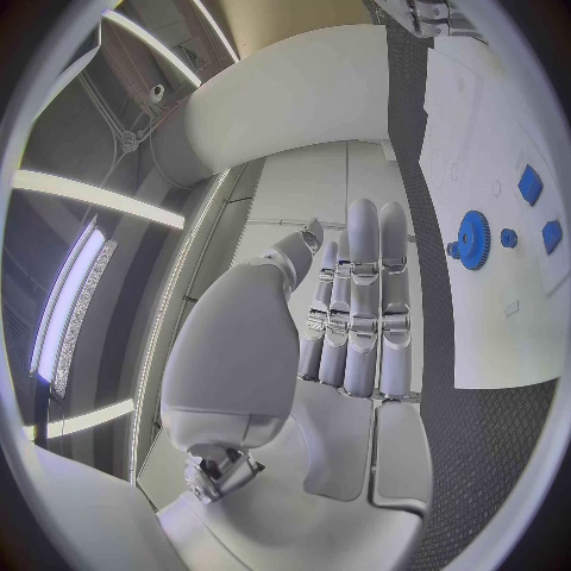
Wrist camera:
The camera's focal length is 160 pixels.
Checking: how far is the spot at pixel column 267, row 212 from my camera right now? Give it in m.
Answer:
1.35 m
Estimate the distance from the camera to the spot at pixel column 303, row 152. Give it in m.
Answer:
1.49 m
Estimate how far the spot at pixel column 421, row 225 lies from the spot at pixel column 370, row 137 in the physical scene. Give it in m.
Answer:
1.37 m
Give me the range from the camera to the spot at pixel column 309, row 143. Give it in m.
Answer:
1.32 m
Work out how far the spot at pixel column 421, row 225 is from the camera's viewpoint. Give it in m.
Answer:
0.31 m
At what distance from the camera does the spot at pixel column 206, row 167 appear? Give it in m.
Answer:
1.51 m
